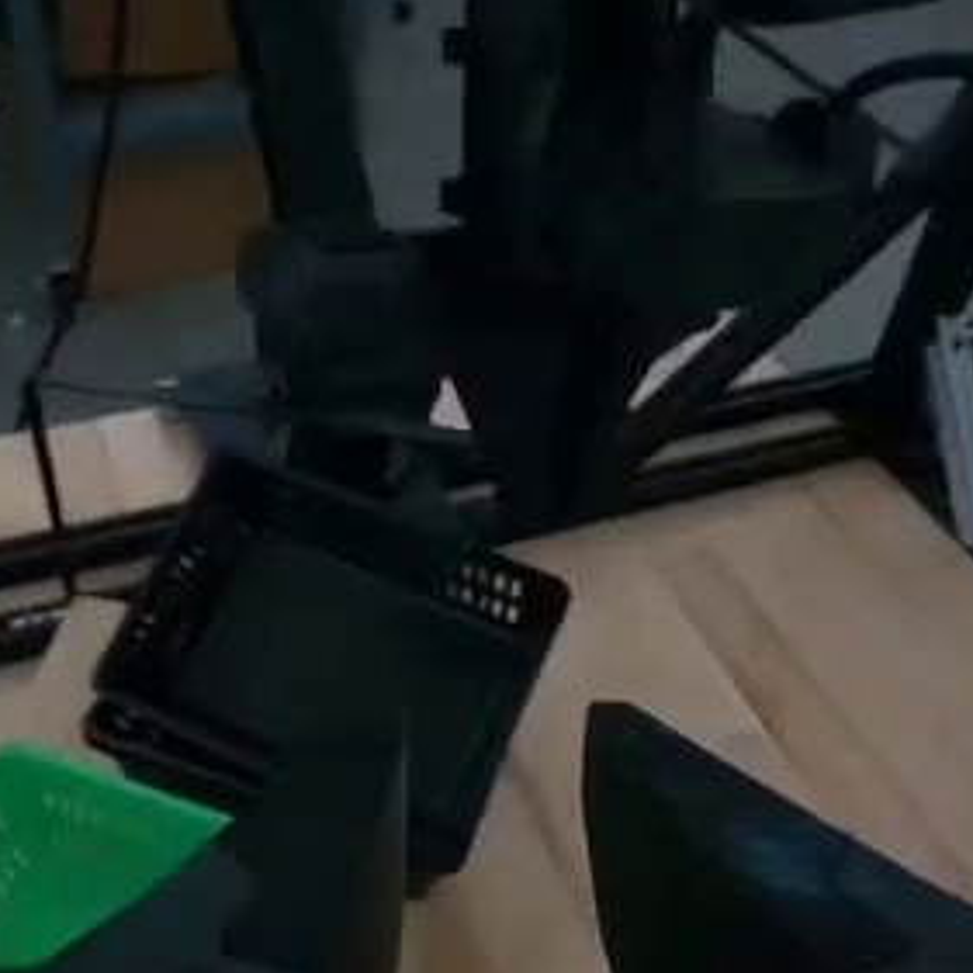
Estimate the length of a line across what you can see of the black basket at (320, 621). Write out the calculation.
Physical span ~ 15.6 cm
Edge pixels: (139, 592), (508, 741)
Span in pixels = sqrt((508 - 139)**2 + (741 - 592)**2) = 398 px
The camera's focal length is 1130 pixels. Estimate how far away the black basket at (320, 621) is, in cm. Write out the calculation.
Depth = focal length * physical span / span in pixels = 1130 * 15.6 / 398 = 44.3 cm
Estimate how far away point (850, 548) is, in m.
0.682
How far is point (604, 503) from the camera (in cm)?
67.3
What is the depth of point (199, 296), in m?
2.314
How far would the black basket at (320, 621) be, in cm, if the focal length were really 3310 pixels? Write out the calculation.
Depth = focal length * physical span / span in pixels = 3310 * 15.6 / 398 = 129.7 cm
